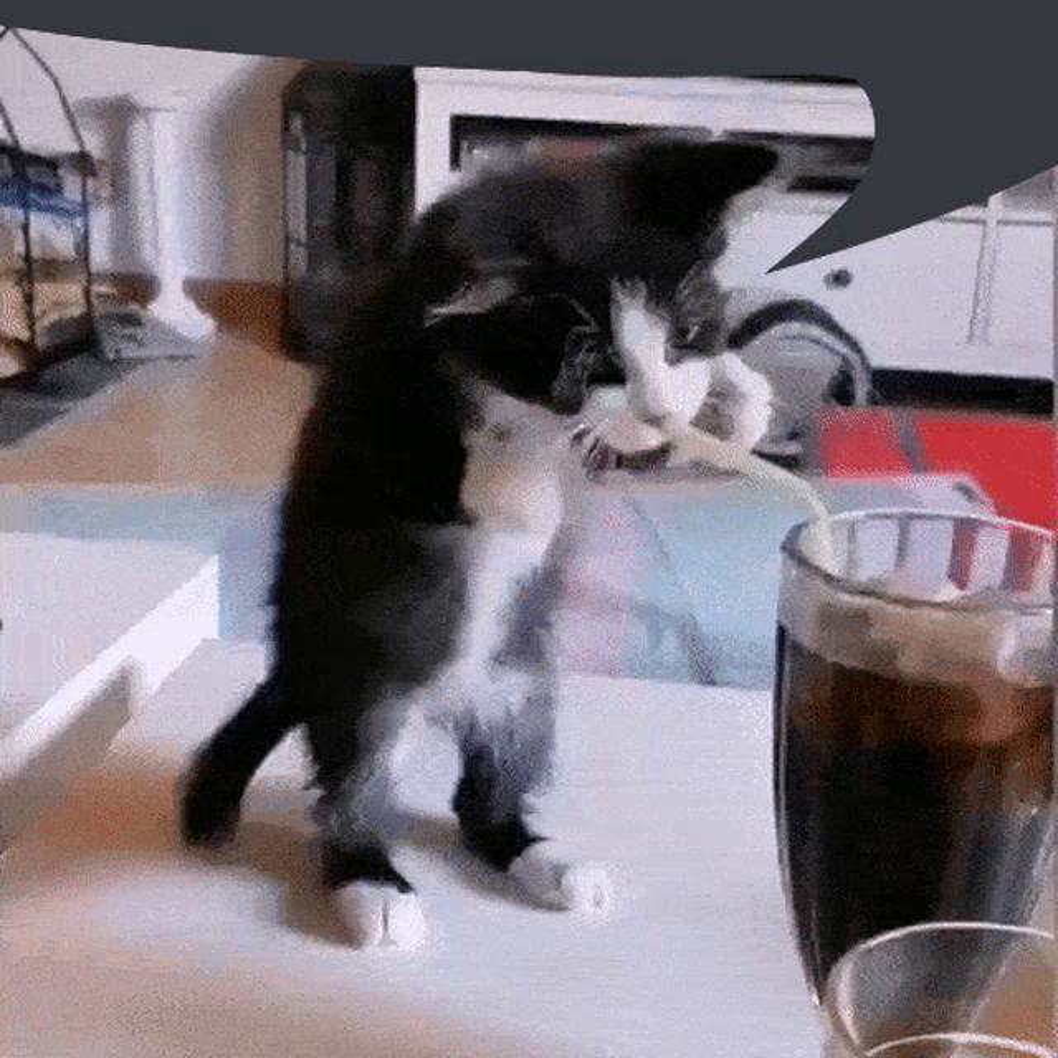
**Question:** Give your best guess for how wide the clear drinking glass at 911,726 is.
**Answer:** 7.9 centimetres.

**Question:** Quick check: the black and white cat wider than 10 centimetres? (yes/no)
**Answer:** No.

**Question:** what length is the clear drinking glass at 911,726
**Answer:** 14.1 centimetres.

